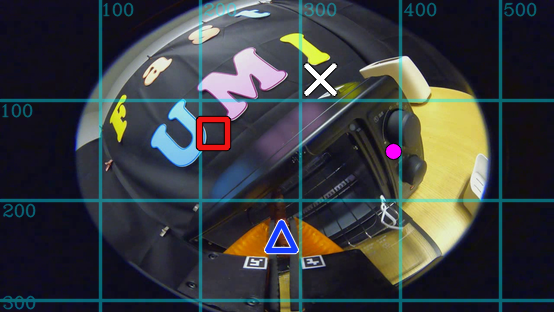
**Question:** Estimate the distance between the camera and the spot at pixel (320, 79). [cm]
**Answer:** 55.7 cm

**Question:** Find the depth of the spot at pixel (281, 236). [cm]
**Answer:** 10.4 cm

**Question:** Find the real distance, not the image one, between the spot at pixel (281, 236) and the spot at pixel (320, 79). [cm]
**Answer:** 71.6 cm

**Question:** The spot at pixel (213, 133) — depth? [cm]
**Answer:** 58.7 cm

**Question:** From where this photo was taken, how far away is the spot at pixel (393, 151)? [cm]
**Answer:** 9.2 cm

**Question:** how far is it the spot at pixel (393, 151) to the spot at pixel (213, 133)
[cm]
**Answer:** 65.4 cm

